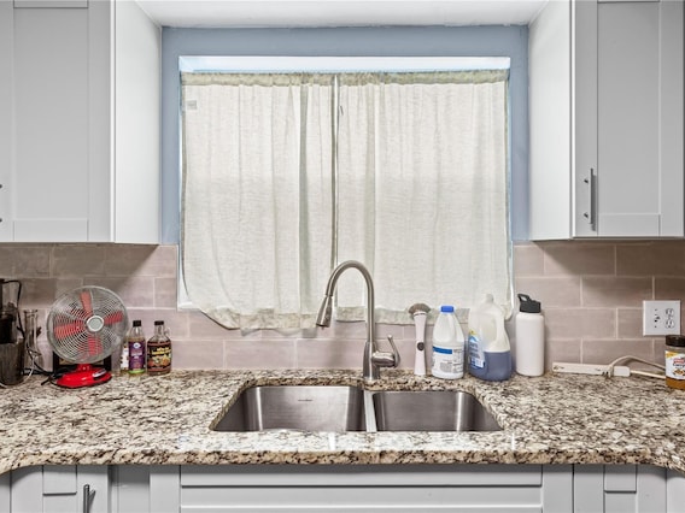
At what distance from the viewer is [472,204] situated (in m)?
1.72

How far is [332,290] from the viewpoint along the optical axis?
4.99 ft

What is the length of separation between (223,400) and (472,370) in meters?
0.83

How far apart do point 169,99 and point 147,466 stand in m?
1.28

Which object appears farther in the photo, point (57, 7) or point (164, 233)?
point (164, 233)

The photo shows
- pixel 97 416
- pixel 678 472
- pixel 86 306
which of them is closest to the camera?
pixel 678 472

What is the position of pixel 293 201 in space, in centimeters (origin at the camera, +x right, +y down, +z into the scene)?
(-18, -21, 175)

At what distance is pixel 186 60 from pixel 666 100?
5.33 feet

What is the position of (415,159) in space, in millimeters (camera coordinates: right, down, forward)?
(271, -360, 1725)

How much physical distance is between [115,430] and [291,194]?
0.95 metres

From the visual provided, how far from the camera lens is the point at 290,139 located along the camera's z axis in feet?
5.72

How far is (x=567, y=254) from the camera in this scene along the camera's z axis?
1.71m

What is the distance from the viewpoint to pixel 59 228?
55.0 inches

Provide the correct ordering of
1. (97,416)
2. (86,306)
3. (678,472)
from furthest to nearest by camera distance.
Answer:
(86,306) → (97,416) → (678,472)

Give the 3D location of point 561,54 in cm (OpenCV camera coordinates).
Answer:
(68, -63, 144)

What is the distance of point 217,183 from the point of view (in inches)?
69.2

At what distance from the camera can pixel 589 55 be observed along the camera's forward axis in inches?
53.7

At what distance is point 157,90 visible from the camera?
173 centimetres

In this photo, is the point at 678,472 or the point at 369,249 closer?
the point at 678,472

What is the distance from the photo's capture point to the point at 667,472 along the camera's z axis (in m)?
1.07

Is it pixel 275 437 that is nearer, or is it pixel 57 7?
pixel 275 437

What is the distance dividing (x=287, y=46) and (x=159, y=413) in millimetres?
1338

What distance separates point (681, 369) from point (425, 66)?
1359 millimetres
